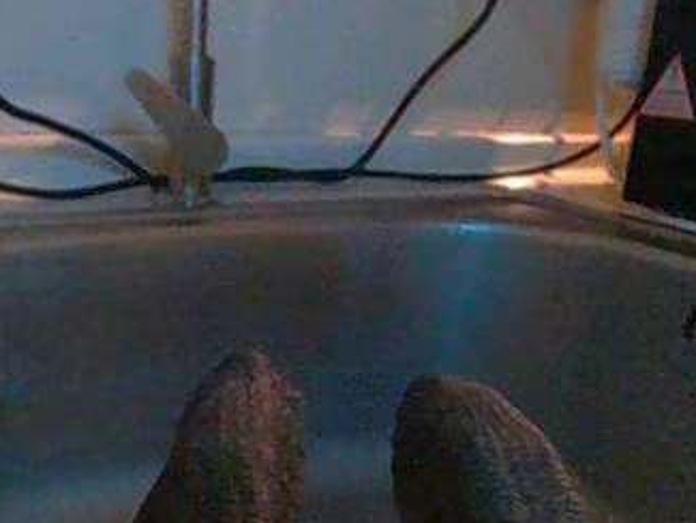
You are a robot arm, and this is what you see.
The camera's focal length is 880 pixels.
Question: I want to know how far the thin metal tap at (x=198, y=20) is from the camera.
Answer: Roughly 50.2 cm.

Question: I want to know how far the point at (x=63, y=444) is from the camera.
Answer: Roughly 44.7 cm.

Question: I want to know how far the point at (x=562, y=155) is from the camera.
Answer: Roughly 74.0 cm.

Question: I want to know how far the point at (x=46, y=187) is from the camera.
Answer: Roughly 50.5 cm.

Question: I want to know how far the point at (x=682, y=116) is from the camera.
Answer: Roughly 59.1 cm.

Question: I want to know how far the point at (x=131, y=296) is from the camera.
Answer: Roughly 46.4 cm.

